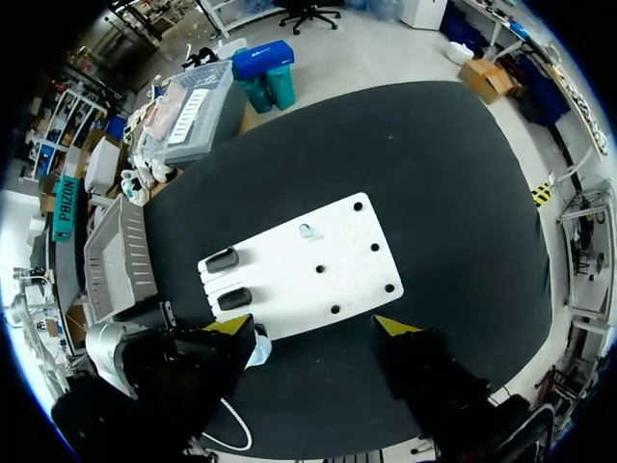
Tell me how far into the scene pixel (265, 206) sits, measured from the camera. 31 cm
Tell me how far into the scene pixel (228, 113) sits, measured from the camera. 53 cm
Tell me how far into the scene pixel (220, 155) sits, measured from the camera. 33 cm
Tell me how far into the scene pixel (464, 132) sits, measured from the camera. 26 cm
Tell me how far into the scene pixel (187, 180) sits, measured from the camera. 34 cm
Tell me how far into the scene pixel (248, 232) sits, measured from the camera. 31 cm
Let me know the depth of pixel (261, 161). 32 cm
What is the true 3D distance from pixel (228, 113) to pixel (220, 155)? 34 cm
